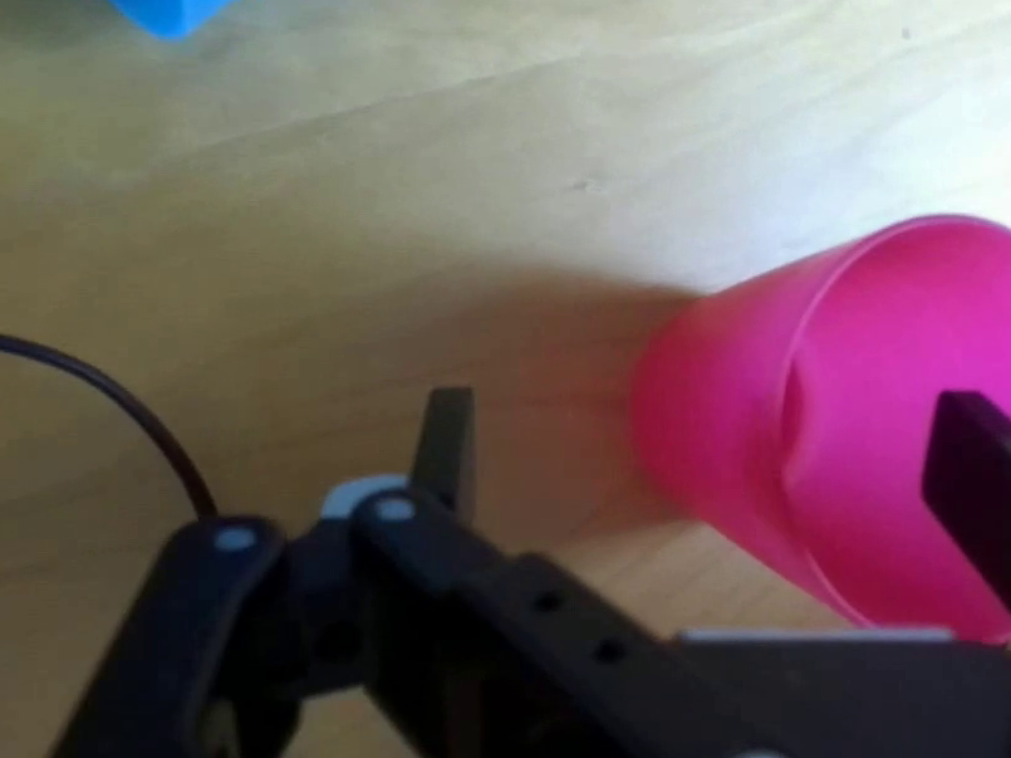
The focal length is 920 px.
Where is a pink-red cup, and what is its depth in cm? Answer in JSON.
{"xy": [740, 392], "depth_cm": 17.1}
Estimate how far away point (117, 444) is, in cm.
20.0
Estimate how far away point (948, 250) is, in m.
0.174
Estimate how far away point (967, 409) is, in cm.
14.9
